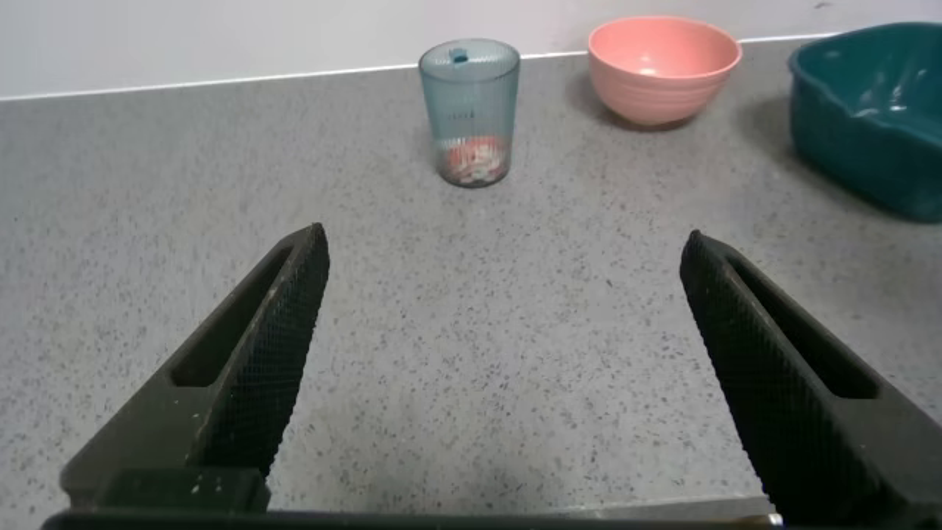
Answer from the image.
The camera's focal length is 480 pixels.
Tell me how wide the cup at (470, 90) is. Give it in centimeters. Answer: 7.5 centimeters
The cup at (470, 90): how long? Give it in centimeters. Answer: 13.2 centimeters
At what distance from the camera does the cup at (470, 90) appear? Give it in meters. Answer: 0.373 meters
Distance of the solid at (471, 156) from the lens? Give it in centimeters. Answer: 42.3 centimeters
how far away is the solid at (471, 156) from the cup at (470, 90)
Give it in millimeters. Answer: 65 millimeters
